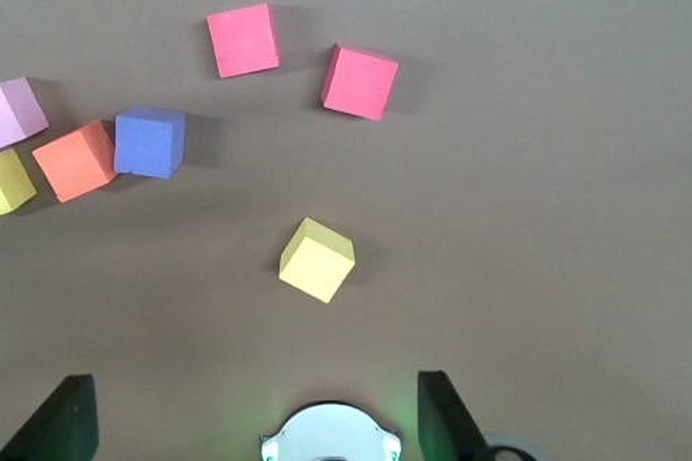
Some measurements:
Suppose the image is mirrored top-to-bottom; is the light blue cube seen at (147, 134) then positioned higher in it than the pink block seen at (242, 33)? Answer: yes
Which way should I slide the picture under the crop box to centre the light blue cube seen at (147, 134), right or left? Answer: right
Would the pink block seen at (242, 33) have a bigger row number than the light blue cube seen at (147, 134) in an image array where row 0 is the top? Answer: no
